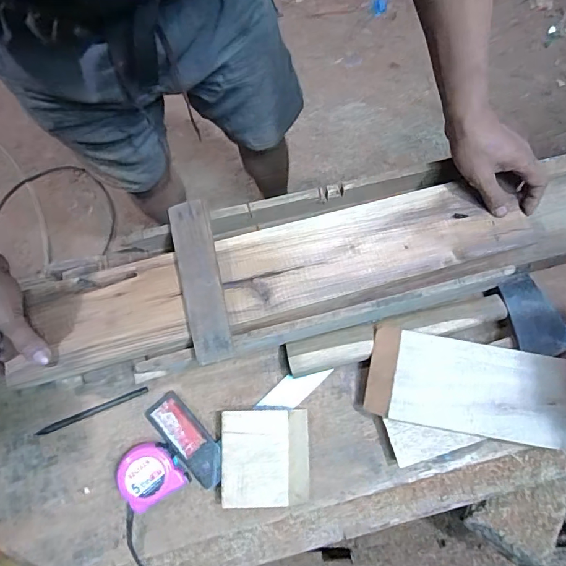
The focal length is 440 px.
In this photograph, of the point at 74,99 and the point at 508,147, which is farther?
the point at 74,99

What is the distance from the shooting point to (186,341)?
0.514 meters

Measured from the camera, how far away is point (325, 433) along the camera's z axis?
56.4 centimetres

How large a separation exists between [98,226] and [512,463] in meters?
1.212

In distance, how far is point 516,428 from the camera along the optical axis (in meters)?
0.502

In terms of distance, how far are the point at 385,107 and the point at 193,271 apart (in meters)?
1.169

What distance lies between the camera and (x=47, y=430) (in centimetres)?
57.0

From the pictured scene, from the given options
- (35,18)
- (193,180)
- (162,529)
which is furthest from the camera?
(193,180)

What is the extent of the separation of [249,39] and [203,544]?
63.3 centimetres

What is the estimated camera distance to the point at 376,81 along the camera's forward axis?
146.6 centimetres

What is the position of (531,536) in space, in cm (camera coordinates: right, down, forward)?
(37.3, 37.7, 65.1)

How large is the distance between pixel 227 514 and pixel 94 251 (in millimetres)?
977

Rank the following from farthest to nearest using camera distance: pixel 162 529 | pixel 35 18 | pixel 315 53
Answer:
pixel 315 53 → pixel 162 529 → pixel 35 18

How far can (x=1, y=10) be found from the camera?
463mm

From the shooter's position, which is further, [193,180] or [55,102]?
[193,180]

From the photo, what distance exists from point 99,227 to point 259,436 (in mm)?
1012

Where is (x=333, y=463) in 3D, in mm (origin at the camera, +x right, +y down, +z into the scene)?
(65, 223, 556)

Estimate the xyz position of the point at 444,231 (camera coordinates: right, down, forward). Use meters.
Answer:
(0.195, -0.063, 0.515)

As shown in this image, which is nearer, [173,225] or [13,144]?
[173,225]

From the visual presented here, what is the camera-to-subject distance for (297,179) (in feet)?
4.342

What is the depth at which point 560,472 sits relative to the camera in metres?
0.566

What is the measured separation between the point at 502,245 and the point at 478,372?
154mm

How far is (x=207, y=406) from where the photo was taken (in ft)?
1.891
